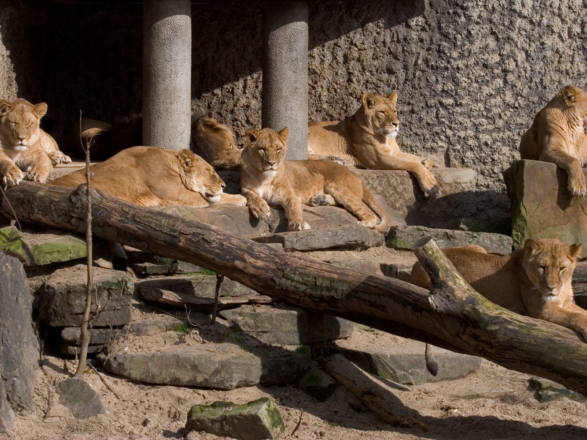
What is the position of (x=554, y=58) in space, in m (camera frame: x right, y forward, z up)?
(3.53, 20.86, 2.19)

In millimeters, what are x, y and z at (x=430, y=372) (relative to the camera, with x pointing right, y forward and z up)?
(1078, 12143, -1201)

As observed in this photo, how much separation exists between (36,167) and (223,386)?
495cm

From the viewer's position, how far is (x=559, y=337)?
1015 cm

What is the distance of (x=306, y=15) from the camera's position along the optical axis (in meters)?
19.3

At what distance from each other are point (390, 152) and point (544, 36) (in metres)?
2.61

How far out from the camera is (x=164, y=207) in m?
14.5

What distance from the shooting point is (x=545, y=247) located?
12.2 metres

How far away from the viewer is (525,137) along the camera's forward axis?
20.0 metres

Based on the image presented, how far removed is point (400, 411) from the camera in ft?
37.3

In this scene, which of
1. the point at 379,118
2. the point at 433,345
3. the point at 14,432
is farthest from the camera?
the point at 379,118

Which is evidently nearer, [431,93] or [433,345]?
[433,345]

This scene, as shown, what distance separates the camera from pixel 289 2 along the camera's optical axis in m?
18.9

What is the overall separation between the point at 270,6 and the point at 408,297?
8807 mm

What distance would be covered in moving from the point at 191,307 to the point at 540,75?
9.85 m

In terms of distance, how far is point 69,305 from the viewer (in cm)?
1138

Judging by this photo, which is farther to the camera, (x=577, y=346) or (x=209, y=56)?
(x=209, y=56)

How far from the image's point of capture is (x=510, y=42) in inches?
818

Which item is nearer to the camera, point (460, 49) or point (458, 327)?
point (458, 327)

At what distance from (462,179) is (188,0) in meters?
4.98

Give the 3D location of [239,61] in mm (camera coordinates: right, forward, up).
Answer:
(-776, 22114, 2275)

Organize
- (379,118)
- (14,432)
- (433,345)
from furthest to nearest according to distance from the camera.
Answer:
1. (379,118)
2. (433,345)
3. (14,432)

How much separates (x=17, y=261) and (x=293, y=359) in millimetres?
2301
